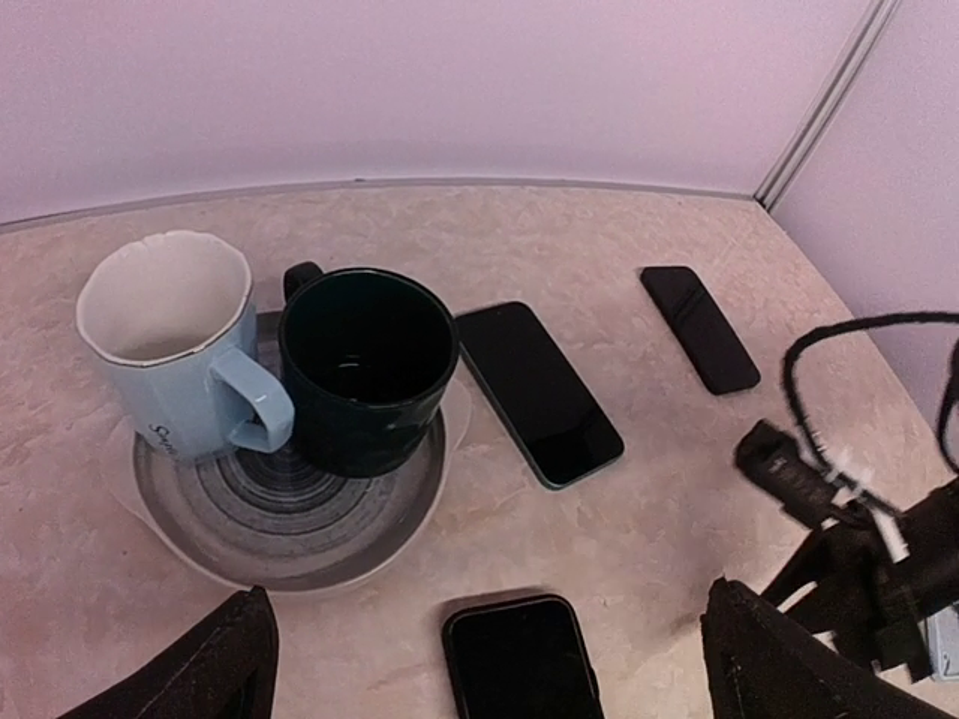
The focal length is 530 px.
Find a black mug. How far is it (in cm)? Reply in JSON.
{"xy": [367, 337], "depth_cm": 30.3}
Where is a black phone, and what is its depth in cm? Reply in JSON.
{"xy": [564, 435], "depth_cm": 35.3}
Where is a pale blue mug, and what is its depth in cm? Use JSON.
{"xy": [165, 307], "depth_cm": 24.0}
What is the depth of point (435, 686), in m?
0.240
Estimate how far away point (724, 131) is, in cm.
62.7
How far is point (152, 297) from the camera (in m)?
0.233
